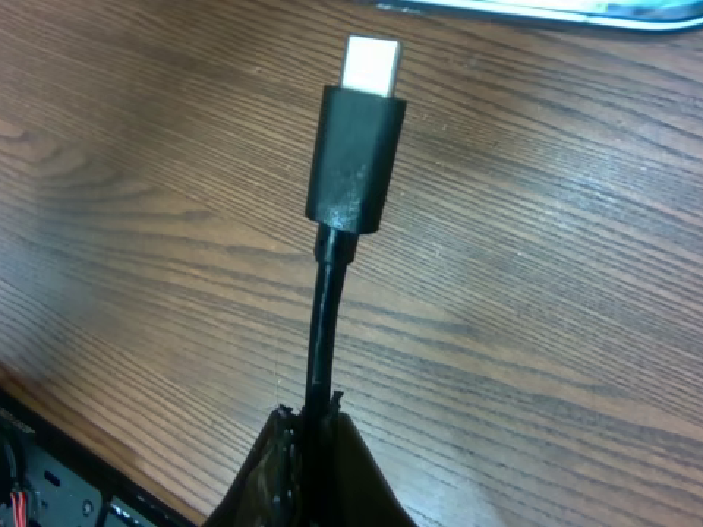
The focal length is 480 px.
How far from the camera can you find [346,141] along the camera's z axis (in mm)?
77

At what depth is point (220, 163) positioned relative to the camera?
307 millimetres

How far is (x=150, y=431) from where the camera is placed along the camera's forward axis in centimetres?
33.1

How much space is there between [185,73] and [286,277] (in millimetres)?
155

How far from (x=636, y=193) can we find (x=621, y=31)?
81mm

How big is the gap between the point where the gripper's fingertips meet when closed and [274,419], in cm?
1.3

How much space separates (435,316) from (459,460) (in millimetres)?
82

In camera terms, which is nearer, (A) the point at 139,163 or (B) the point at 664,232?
(B) the point at 664,232

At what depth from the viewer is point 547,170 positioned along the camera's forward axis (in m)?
0.25

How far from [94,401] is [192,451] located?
90 millimetres

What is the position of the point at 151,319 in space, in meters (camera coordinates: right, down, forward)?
(-0.141, 0.040, 0.327)

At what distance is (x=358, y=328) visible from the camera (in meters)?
0.28

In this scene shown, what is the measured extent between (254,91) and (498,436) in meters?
0.25

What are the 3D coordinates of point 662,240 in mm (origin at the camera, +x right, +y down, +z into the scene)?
(151, -11, 240)

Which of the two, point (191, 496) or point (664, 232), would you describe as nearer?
point (664, 232)

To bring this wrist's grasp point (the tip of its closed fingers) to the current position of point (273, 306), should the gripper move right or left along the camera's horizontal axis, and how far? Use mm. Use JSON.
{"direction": "left", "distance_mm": 44}

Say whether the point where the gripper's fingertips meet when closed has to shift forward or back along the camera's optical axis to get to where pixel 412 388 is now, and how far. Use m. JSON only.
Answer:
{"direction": "forward", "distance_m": 0.182}

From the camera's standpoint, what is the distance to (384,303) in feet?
0.92

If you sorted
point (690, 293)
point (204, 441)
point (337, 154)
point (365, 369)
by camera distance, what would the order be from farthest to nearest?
1. point (204, 441)
2. point (365, 369)
3. point (690, 293)
4. point (337, 154)

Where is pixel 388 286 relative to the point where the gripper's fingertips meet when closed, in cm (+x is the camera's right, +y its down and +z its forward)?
(2.7, -2.1, 18.4)

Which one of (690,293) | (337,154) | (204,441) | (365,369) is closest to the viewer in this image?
(337,154)

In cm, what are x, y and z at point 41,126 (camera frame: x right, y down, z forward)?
(-24.0, -10.6, 35.1)

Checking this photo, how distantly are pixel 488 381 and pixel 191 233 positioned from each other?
0.21m

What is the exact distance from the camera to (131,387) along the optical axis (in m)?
0.33

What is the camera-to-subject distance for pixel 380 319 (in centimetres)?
28.1

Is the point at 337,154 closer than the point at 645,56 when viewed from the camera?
Yes

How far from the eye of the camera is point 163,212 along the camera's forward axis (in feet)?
1.05
